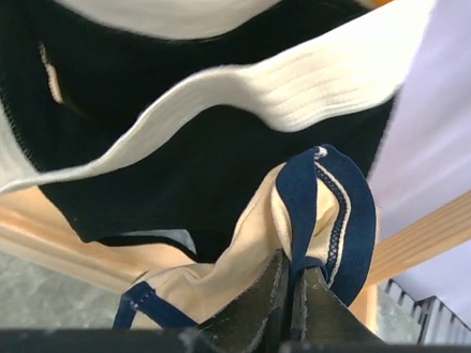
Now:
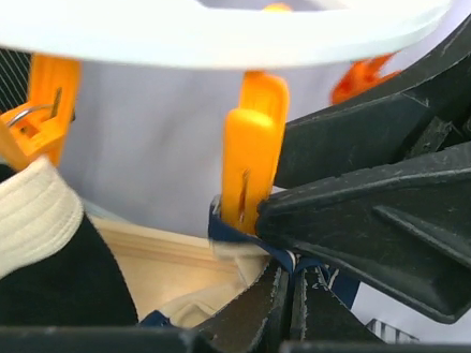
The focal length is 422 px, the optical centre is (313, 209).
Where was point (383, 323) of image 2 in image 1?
[442, 303]
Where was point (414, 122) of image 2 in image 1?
out of view
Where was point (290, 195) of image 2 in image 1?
moved
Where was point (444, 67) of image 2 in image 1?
out of view
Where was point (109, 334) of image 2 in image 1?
on the gripper
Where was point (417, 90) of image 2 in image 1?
out of view
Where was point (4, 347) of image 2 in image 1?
on the gripper
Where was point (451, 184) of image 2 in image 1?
out of view
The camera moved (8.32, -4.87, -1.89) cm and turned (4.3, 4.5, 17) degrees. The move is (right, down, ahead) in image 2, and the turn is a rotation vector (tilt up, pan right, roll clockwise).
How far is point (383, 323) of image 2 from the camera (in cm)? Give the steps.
In image 1: (442, 303)
Lens distortion: small
With the camera's turn undone = (442, 303) rotated by (-4.3, -4.5, -17) degrees = (435, 297)
Shift in x = 435 - 383 = 52 px
Pixels from centre = 435 - 313 = 122 px
Depth = (focal length * move right - pixels from centre * move ahead) / shift = (422 * 8.32 - 122 * (-1.89)) / 52 = (3511.04 - (-230.58)) / 52 = 3741.62 / 52 = 72.0 cm
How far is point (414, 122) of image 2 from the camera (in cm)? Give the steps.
In image 1: out of view, so can't triangulate
Depth by eye: about 15.8 cm
